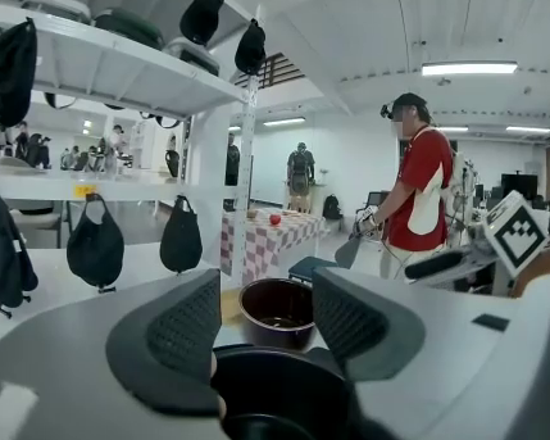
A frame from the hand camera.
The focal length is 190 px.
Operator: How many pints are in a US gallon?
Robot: There are 8 US pints in a US gallon.
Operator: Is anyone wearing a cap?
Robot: Yes, the person on the right is wearing a dark cap.
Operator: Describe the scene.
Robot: A gripper's two dark, textured jaws reach over dark round pots in a bright white room. White shelving with black items hanging from it stands on the left, and a person in a red and white top and a dark cap stands on the right. A table with a checkered cloth is in the background.
Operator: Say the depth of the inner pot at (x=277, y=311).
Robot: 59.8 cm
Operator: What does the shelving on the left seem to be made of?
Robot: It seems to be made of white-painted metal.
Operator: Who is nearer to the camera, pixel (x=325, y=100) or pixel (x=182, y=114)?
Robot: Pixel (x=182, y=114)
